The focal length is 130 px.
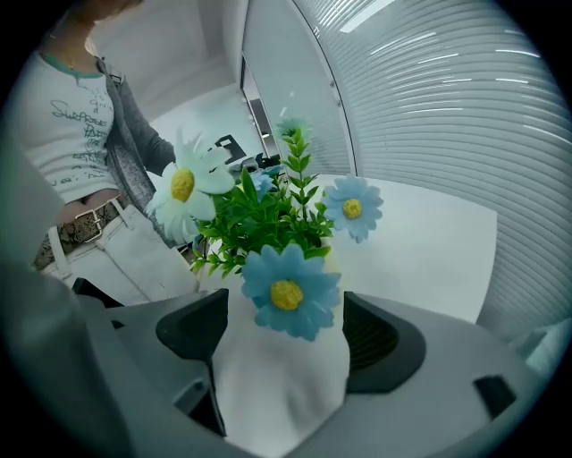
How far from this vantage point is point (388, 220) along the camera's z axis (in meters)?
0.227

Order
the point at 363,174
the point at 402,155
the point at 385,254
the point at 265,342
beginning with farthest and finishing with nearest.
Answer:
the point at 363,174 → the point at 402,155 → the point at 385,254 → the point at 265,342

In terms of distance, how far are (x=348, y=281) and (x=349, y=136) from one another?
24.85 inches

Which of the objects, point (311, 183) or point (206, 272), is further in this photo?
point (311, 183)

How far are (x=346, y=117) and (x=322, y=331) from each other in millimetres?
729

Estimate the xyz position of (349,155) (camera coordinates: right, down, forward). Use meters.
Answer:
(0.301, -0.344, 0.571)

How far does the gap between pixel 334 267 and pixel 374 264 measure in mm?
55

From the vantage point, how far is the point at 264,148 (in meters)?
2.155

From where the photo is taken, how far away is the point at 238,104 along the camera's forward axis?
1.770 metres

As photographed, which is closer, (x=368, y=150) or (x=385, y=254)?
(x=385, y=254)

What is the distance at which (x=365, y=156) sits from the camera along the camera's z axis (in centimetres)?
52.3

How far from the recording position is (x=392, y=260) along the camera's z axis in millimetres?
156

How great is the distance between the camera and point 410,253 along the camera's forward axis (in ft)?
0.499

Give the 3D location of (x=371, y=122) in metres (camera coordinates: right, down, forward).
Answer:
(0.335, -0.409, 0.403)

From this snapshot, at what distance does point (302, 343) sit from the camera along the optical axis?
0.113 meters

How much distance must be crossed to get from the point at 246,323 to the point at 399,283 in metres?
0.196

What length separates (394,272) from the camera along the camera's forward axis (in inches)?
5.58

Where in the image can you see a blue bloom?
[287,291]
